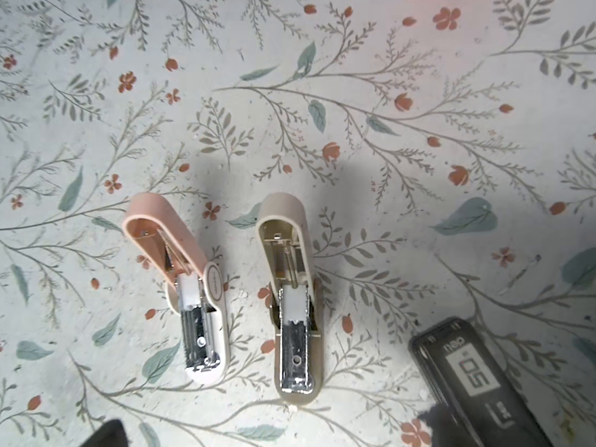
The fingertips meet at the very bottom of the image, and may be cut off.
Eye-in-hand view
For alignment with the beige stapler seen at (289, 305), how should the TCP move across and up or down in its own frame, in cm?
Right 1 centimetre, then down 4 centimetres.

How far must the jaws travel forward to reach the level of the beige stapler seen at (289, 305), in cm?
10 centimetres.

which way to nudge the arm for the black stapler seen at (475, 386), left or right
Right.

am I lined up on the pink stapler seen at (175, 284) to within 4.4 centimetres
No.

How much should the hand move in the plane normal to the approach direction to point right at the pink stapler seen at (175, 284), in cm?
It's 6 centimetres left and 4 centimetres down.

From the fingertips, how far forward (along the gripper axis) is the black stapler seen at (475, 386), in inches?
2 inches.

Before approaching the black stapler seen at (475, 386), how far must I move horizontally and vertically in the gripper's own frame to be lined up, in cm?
You'd move 9 centimetres right and 4 centimetres down.

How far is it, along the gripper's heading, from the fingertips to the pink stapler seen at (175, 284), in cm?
12 centimetres.

